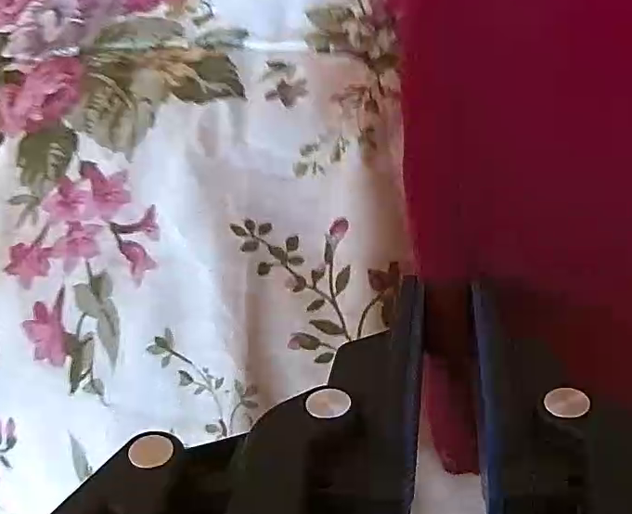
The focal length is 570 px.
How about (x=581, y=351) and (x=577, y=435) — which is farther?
(x=581, y=351)

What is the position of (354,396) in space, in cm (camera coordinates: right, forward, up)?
(0.5, 8.8, -2.2)

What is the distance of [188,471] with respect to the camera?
7.8cm

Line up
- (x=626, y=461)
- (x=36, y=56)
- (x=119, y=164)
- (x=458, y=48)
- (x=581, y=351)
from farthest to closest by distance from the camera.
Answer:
(x=36, y=56) > (x=119, y=164) > (x=458, y=48) > (x=581, y=351) > (x=626, y=461)

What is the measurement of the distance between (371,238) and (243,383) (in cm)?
5.6

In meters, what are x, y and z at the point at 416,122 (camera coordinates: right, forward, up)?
(0.029, 0.161, 0.039)

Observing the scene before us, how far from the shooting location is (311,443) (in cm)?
7.6

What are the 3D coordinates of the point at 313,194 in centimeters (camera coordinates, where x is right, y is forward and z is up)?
(-0.1, 17.7, 1.9)

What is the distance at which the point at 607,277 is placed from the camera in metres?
0.133

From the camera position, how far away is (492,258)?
140 millimetres

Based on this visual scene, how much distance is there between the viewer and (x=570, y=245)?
138mm

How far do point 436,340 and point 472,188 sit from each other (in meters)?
0.045

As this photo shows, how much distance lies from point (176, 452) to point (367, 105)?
0.147 m

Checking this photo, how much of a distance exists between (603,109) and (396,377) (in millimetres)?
116

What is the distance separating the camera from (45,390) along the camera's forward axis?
0.519 ft

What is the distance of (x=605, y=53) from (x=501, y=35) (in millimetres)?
36

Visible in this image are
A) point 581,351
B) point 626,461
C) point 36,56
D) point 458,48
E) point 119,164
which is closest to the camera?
point 626,461

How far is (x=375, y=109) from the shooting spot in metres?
0.193

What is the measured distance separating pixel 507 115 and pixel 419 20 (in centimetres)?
4.8

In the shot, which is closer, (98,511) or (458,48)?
(98,511)

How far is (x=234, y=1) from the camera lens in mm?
237

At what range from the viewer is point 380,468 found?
7.5 cm
